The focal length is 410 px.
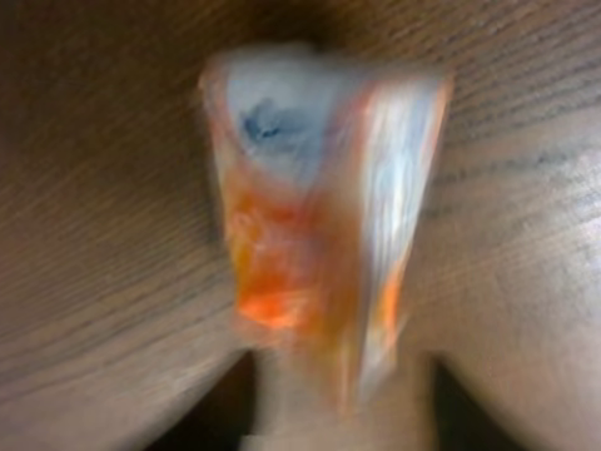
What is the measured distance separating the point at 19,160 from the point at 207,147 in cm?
6.7

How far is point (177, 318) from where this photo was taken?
0.556 feet

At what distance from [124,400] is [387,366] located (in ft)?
0.42

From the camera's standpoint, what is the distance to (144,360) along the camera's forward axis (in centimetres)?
18.4

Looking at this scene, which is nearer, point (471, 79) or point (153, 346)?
point (471, 79)

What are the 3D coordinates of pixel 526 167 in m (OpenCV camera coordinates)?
(0.069, -0.018, 0.118)

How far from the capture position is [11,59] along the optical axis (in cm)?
12.7

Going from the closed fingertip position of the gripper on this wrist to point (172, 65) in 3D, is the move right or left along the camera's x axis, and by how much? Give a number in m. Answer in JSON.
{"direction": "left", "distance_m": 0.045}

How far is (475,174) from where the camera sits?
12.2 cm

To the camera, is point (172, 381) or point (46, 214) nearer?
point (46, 214)

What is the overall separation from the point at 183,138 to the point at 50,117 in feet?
0.14

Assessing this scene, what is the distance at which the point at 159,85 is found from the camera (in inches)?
4.88

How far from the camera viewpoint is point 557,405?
0.16 m

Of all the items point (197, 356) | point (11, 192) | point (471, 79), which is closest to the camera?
point (471, 79)

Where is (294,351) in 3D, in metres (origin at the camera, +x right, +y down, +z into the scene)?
(-0.002, 0.051, 0.166)

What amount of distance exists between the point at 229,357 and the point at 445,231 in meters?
0.10

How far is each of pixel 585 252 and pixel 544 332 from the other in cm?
3.6

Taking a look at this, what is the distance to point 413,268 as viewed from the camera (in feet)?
0.46

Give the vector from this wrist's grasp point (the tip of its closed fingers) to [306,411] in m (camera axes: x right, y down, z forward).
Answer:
(-0.005, 0.051, 0.092)

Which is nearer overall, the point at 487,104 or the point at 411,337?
the point at 487,104

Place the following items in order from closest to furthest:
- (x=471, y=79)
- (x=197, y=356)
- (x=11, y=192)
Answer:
(x=471, y=79) < (x=11, y=192) < (x=197, y=356)

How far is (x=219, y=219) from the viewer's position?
0.14 m

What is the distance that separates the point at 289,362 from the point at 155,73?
119 millimetres

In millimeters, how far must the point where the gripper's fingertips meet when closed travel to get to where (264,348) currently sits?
79

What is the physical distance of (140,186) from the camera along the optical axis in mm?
142

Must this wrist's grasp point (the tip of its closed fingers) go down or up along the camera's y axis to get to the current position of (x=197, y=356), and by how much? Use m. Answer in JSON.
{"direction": "down", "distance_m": 0.022}

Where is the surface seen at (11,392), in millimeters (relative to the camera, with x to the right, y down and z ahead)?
(-141, 82, 210)
